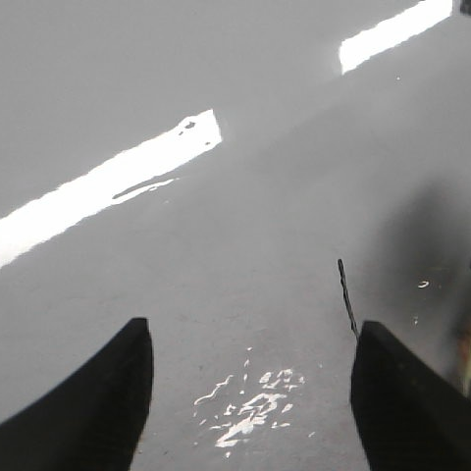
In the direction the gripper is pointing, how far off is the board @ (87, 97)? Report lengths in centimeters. 17.6 cm
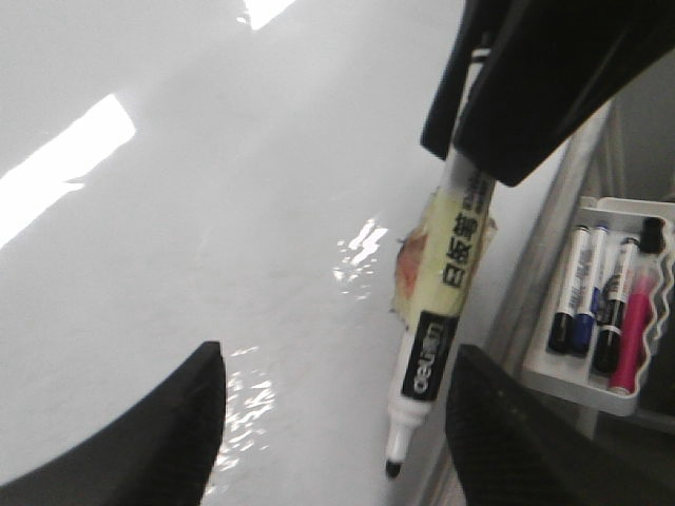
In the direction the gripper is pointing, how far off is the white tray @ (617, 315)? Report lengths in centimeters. 27.2 cm
